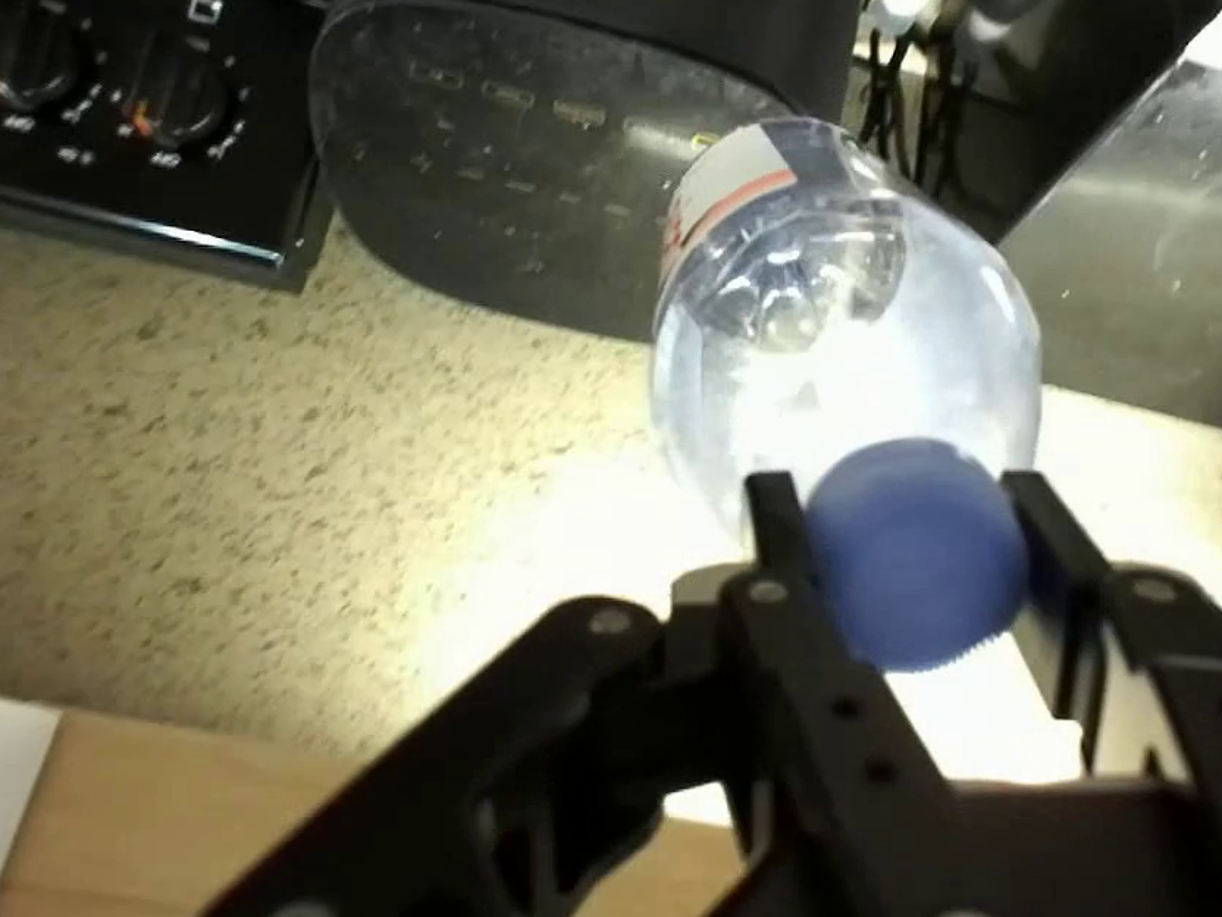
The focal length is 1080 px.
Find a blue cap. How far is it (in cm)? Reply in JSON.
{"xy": [915, 538], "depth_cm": 14.6}
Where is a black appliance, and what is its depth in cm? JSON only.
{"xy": [40, 63], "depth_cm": 53.6}
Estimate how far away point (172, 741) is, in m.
0.339
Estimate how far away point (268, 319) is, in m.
0.670
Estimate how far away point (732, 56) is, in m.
0.454
